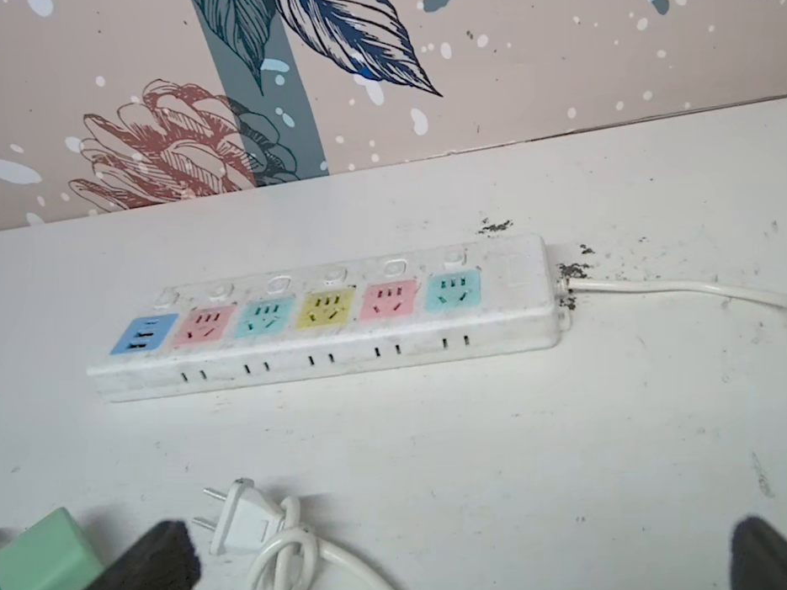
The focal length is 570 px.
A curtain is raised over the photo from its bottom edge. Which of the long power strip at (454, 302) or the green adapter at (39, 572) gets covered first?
the green adapter
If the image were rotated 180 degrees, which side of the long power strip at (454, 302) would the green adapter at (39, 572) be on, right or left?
right
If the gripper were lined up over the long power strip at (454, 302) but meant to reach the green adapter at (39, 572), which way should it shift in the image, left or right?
left
